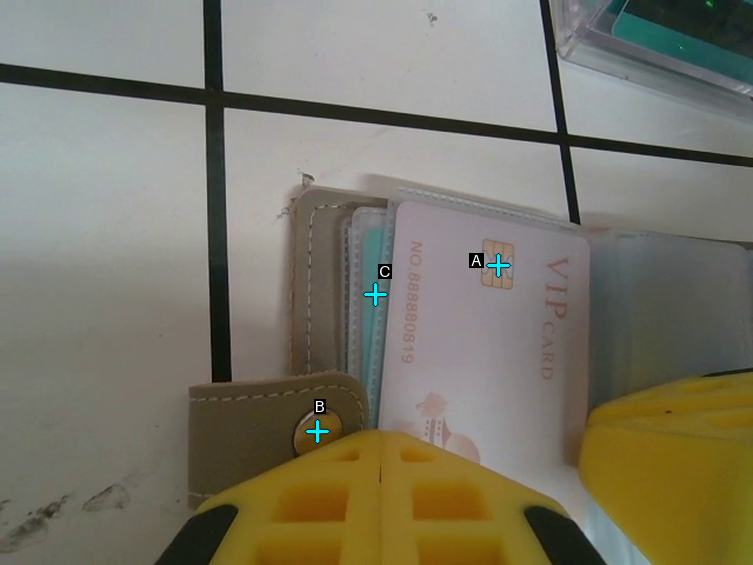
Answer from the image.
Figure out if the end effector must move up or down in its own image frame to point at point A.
Up
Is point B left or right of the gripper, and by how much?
1.2 cm to the left
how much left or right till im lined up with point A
2.7 cm to the right
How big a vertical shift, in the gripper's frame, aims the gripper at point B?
1.1 cm up
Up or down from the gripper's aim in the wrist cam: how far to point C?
2.5 cm up
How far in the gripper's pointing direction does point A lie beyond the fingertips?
Around 3.1 cm
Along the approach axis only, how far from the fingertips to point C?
Around 2.1 cm
